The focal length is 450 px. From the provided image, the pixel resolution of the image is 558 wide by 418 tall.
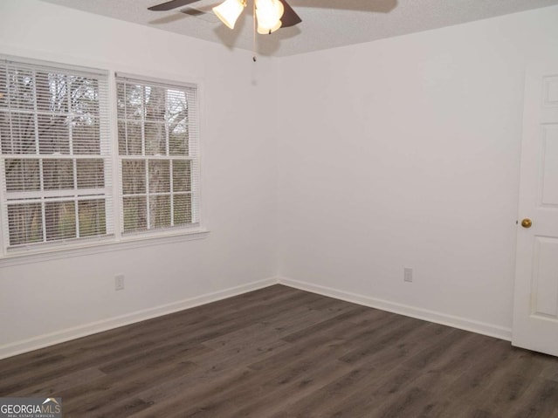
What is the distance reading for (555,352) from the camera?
3264mm

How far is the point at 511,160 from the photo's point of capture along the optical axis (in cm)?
353

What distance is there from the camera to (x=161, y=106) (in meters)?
4.07

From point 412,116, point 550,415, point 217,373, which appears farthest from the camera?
point 412,116

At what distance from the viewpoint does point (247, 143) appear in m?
4.82

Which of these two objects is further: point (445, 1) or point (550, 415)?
point (445, 1)

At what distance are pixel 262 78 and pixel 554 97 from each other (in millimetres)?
2824

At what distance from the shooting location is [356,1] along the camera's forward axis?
124 inches

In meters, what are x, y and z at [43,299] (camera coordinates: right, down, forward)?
(-1.80, 0.69, 3.44)

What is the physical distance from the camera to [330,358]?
3.28 meters

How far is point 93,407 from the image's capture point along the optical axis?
2.60 m

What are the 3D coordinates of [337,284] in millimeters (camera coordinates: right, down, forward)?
(618, 794, 4749)

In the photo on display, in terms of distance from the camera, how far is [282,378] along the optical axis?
9.76 ft

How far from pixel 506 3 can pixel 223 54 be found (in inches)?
99.6

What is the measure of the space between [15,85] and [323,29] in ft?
8.05

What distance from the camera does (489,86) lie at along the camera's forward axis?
3.59 metres

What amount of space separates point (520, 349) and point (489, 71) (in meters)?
2.17

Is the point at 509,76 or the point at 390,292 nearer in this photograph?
the point at 509,76

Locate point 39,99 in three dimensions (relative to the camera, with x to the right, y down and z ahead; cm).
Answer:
(-177, -82, 333)

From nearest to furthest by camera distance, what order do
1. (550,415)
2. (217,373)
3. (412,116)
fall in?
(550,415)
(217,373)
(412,116)

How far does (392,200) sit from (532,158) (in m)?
1.27

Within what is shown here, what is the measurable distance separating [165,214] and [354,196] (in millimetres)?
1858

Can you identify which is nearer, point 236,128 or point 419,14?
point 419,14
